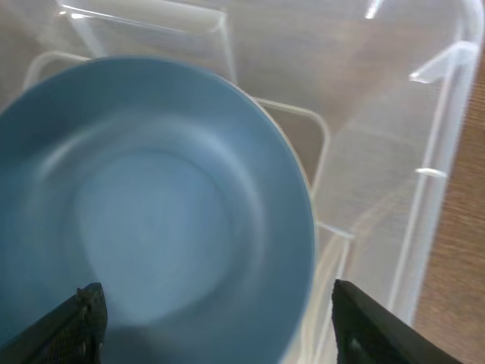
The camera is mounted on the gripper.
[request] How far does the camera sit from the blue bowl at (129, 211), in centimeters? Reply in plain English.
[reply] The blue bowl at (129, 211) has a depth from the camera of 21.3 centimeters.
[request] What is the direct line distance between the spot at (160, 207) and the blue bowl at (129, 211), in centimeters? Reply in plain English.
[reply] The estimated distance from the blue bowl at (129, 211) to the spot at (160, 207) is 2.2 centimeters.
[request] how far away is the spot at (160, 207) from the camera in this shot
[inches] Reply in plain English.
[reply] From the lens, the spot at (160, 207) is about 8.4 inches away.
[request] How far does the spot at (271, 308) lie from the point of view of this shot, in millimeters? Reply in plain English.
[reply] Along the camera's viewing axis, the spot at (271, 308) is 175 millimeters out.
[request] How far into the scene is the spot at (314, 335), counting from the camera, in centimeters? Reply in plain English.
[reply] Along the camera's viewing axis, the spot at (314, 335) is 23.4 centimeters out.
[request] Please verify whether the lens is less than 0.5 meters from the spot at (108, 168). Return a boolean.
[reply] true
